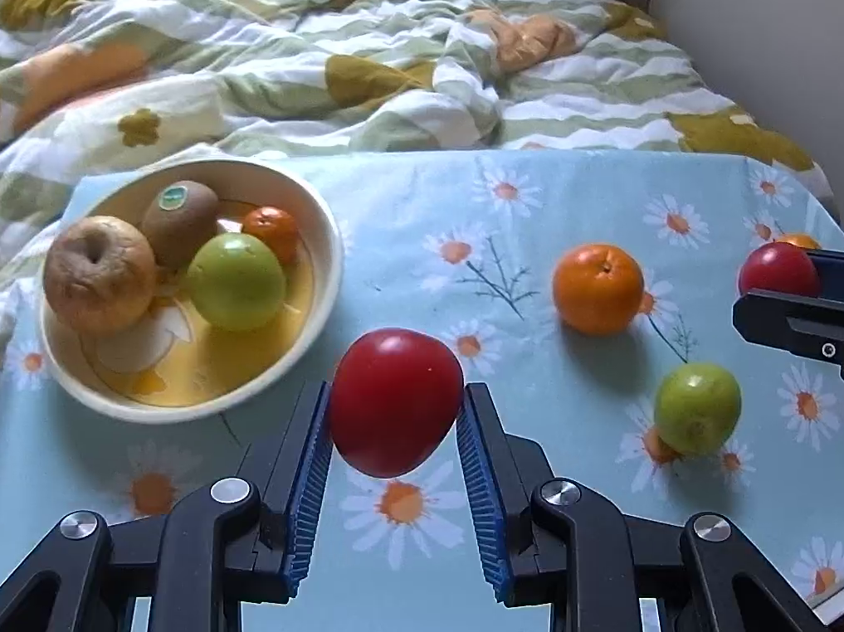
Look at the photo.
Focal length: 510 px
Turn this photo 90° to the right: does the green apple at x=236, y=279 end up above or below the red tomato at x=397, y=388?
above

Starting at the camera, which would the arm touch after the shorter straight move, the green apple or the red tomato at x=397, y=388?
the red tomato

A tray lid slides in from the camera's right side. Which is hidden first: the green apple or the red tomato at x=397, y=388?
the red tomato

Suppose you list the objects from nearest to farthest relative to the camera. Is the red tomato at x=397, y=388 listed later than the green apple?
no

